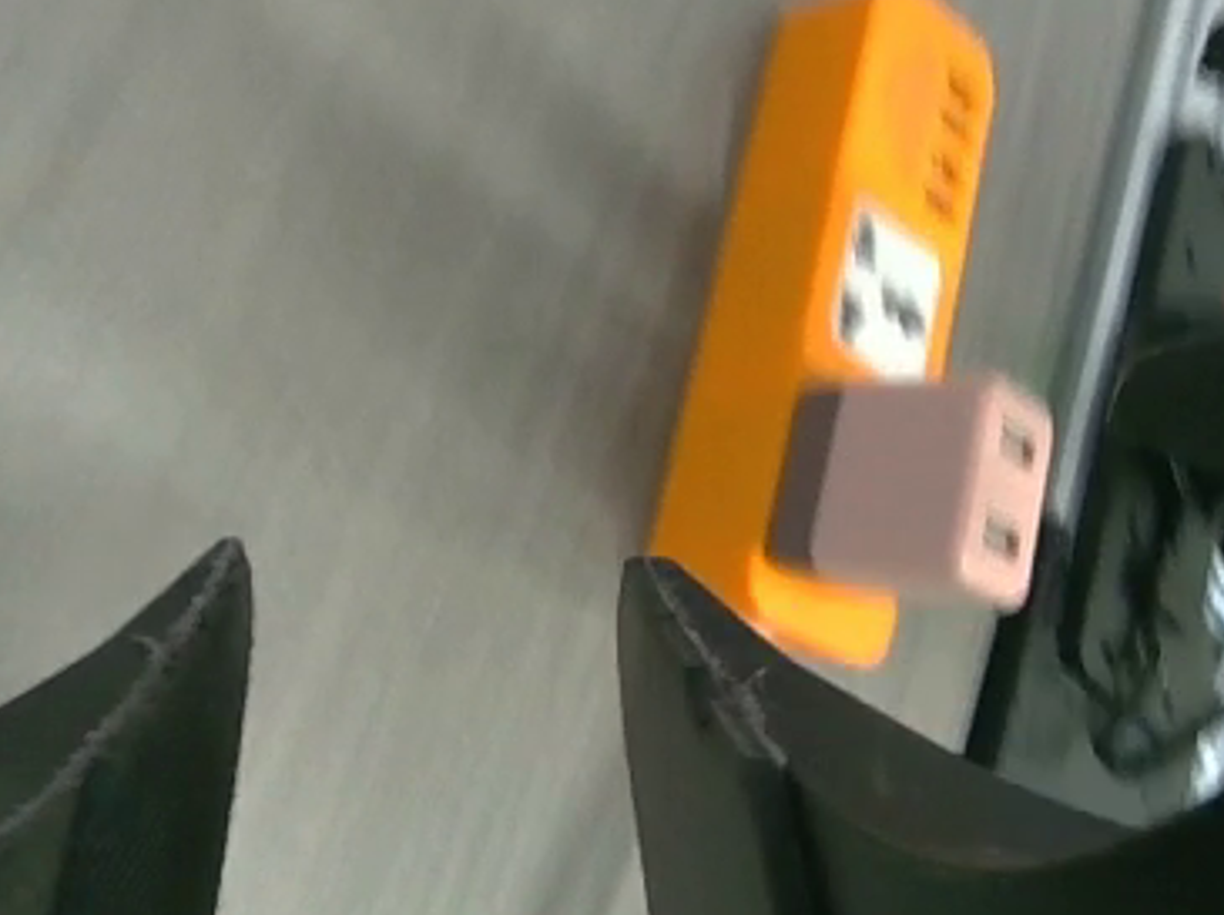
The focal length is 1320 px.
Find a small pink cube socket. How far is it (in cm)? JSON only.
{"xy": [933, 480], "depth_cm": 24.3}
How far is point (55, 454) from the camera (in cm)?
21.4
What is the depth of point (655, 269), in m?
0.300
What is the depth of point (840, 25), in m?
0.311
